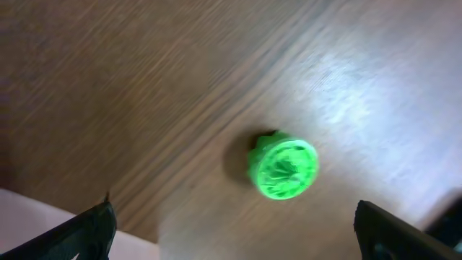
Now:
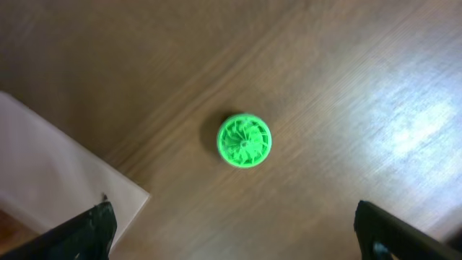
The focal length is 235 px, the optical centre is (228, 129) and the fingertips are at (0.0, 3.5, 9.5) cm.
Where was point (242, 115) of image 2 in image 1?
[285, 139]
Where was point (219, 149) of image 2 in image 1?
[255, 181]
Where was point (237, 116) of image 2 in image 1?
[281, 142]
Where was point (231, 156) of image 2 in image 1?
[273, 190]
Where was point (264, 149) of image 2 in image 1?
[309, 174]
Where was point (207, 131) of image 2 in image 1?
[233, 157]
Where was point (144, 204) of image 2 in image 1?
[151, 256]
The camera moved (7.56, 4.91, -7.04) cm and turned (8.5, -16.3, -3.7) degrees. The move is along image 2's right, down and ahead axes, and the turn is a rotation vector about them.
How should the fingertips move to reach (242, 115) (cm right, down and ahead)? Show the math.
Same point in image 1: (285, 139)
Lens distortion: small
Without the rotation = (285, 139) rotated by (-8.5, 16.3, 3.7) degrees = (363, 185)
Disparity in x = 363 − 242 = 121 px
Pixels from centre = 363 − 228 = 135 px
Depth = (focal length × move right − pixels from centre × move ahead) ÷ disparity = (235 × 7.56 − 135 × (-7.04)) ÷ 121 = (1776.6 − (-950.4)) ÷ 121 = 2727 ÷ 121 = 22.5 cm
Right of the camera = (x − centre x) × depth ÷ focal length = (242 − 228) × 22.5 ÷ 235 = 1.3 cm
Down from the camera = (y − centre y) × depth ÷ focal length = (115 − 129) × 22.5 ÷ 235 = -1.3 cm
Offset = (right, down, depth) − fingertips = (1.3, -1.3, 22.5) − (0.0, 3.5, 9.5) = (1.3, -4.8, 13.0) cm
Is that point where the fingertips would close? no
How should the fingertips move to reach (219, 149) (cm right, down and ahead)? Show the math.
Same point in image 1: (255, 181)
Lens distortion: small
Without the rotation = (255, 181) rotated by (-8.5, 16.3, 3.7) degrees = (325, 229)
Disparity in x = 325 − 219 = 106 px
Pixels from centre = 325 − 228 = 97 px
Depth = (focal length × move right − pixels from centre × move ahead) ÷ disparity = (235 × 7.56 − 97 × (-7.04)) ÷ 106 = (1776.6 − (-682.88)) ÷ 106 = 2459.48 ÷ 106 = 23.2 cm
Right of the camera = (x − centre x) × depth ÷ focal length = (219 − 228) × 23.2 ÷ 235 = -0.9 cm
Down from the camera = (y − centre y) × depth ÷ focal length = (149 − 129) × 23.2 ÷ 235 = 2.0 cm
Offset = (right, down, depth) − fingertips = (-0.9, 2.0, 23.2) − (0.0, 3.5, 9.5) = (-0.9, -1.5, 13.7) cm
Is that point where the fingertips would close? no
